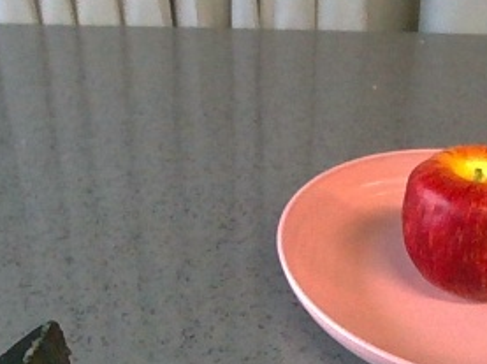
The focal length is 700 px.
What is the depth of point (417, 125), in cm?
53.5
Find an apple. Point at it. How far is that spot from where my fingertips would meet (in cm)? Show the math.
Where the fingertips would meet: at (349, 332), depth ≈ 10.2 cm
Apple: at (477, 204), depth ≈ 31.0 cm
Forward = object depth - fingertip depth = 31.0 - 10.2 = 20.8 cm
Right of the fingertips ≈ 7.5 cm
Down from the fingertips ≈ -1.2 cm
Distance = √(forward² + right² + down²) = √(20.8² + 7.5² + (-1.2)²) = 22.1 cm
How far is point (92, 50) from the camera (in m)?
0.668
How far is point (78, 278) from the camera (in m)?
0.361
